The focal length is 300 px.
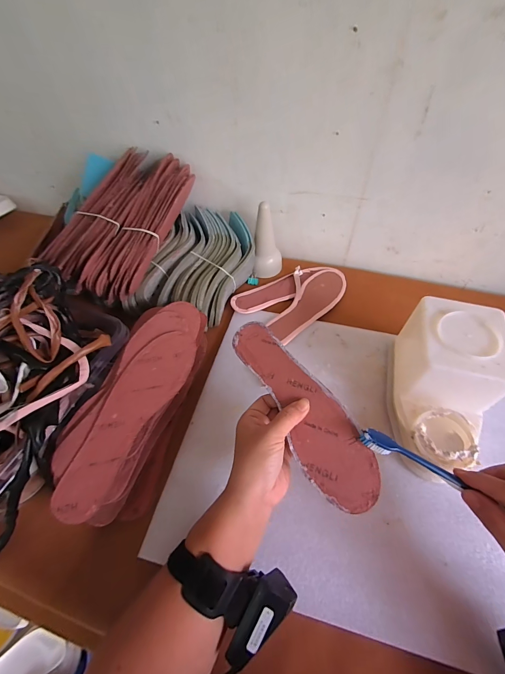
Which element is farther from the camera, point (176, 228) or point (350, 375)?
point (176, 228)

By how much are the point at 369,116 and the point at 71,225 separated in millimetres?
462

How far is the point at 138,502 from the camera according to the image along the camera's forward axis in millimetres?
351

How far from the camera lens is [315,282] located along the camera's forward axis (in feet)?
1.86

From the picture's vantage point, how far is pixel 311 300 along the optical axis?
21.23 inches

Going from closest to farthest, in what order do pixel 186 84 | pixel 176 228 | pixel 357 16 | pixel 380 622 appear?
1. pixel 380 622
2. pixel 357 16
3. pixel 186 84
4. pixel 176 228

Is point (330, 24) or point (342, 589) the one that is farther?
point (330, 24)

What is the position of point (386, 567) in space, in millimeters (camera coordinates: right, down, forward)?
(138, 238, 313)

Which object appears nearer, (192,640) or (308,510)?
(192,640)

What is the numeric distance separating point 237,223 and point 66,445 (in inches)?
16.82

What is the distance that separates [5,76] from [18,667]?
1180 mm

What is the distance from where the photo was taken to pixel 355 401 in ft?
1.39

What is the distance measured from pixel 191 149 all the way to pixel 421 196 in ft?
1.28

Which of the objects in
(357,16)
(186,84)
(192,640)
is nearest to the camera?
(192,640)

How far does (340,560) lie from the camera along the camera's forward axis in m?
0.32

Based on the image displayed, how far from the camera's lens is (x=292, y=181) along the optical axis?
1.700ft

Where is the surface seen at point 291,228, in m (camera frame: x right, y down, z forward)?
(0.076, -0.210, 0.589)

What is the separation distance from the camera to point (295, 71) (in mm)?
410

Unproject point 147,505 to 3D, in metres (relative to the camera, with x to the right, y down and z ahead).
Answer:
(-0.123, 0.198, 0.356)

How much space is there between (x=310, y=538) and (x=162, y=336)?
0.29 metres

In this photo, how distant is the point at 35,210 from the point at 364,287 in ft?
2.73

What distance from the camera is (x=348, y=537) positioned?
33.1 cm

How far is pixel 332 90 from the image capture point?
0.41 meters
